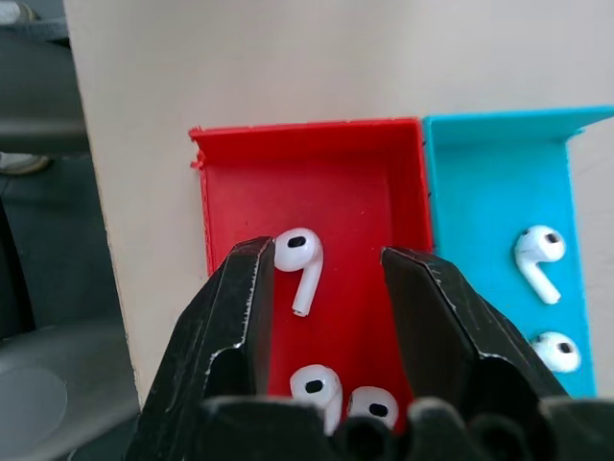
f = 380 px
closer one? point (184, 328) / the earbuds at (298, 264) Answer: point (184, 328)
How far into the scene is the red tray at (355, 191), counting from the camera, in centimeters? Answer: 14.7 centimeters
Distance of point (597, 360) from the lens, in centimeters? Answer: 15.1 centimeters
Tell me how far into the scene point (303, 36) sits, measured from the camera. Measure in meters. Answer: 0.151 meters
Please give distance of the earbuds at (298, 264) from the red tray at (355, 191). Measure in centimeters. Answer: 3.7 centimeters
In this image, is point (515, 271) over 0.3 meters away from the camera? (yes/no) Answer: no
